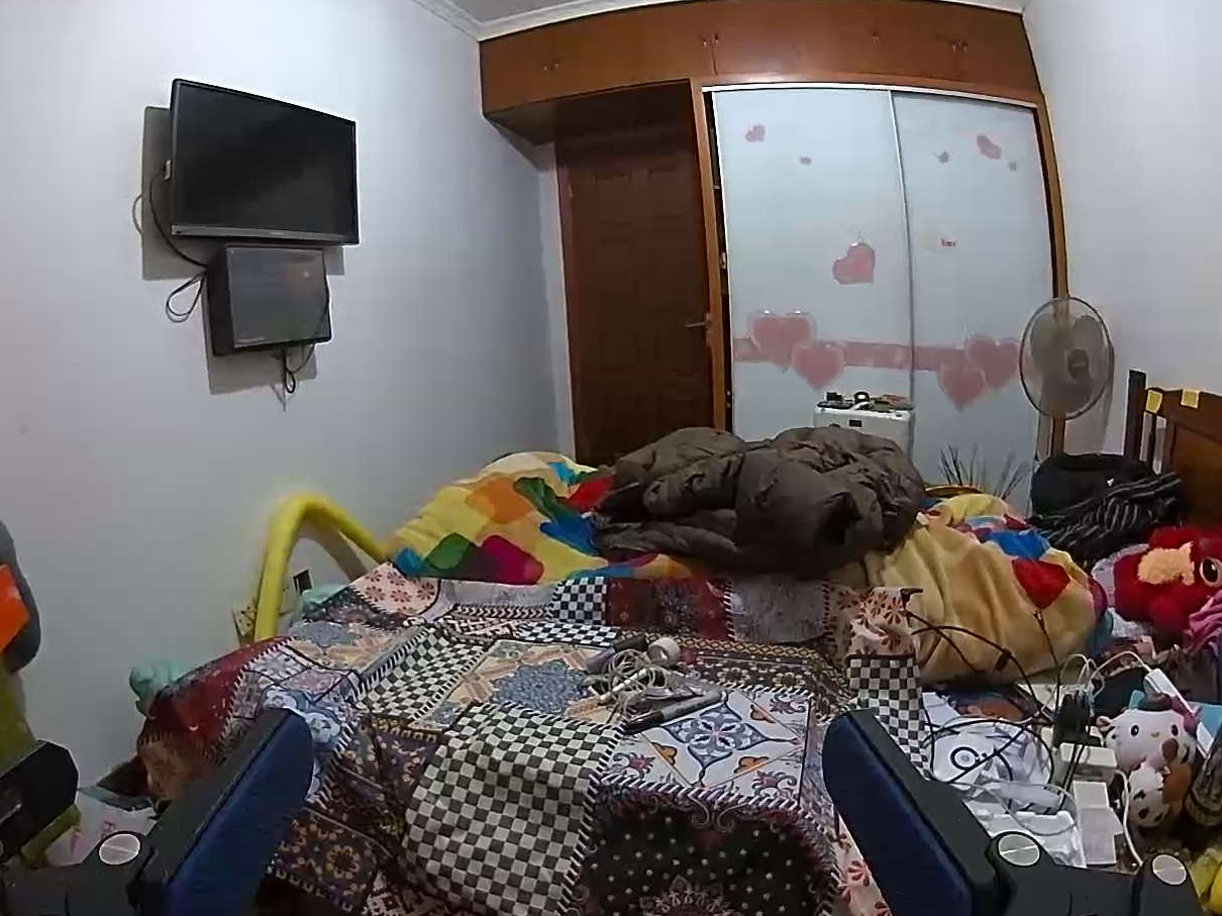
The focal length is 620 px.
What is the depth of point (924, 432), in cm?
221.8
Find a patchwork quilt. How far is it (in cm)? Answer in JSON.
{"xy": [482, 813], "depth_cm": 61.5}
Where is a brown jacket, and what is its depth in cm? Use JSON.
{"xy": [802, 503], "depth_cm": 80.8}
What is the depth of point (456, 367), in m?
2.455
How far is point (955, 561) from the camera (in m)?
0.864
